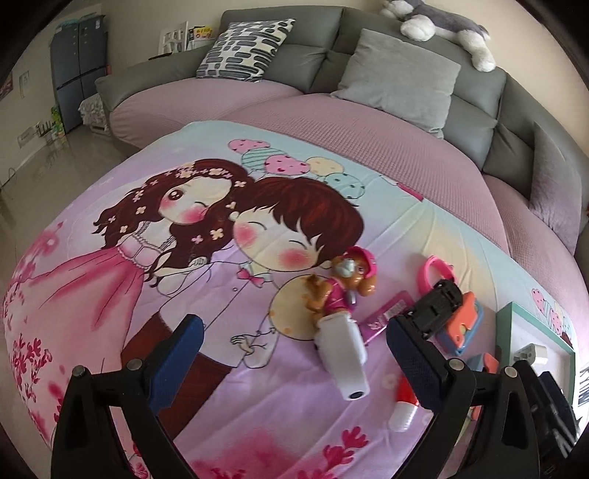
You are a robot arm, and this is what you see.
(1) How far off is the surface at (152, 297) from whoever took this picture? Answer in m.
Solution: 0.169
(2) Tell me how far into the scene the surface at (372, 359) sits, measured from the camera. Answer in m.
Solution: 0.165
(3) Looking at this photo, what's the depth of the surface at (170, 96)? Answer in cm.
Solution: 59.5
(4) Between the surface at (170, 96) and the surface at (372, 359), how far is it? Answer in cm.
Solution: 95.3
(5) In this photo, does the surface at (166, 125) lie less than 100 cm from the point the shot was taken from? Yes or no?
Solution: yes
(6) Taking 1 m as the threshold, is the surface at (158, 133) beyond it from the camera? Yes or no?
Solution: no
